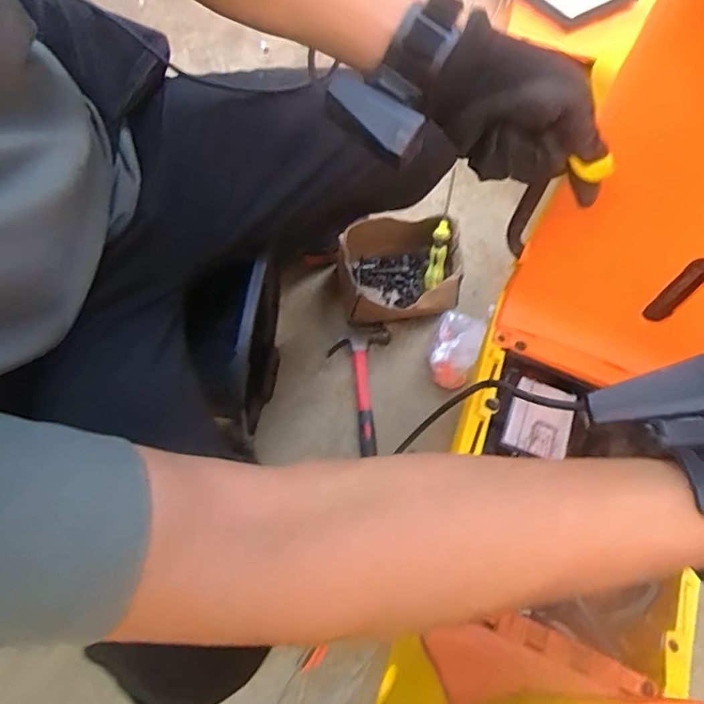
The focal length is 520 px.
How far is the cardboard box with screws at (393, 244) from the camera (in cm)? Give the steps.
Endpoints: (336, 269), (462, 269)
Physical size ≈ 21.3 cm
Size in pixels = 462 − 336 = 126 px
Depth = focal length × physical size ÷ size in pixels = 520 × 21.3 ÷ 126 = 87.9 cm
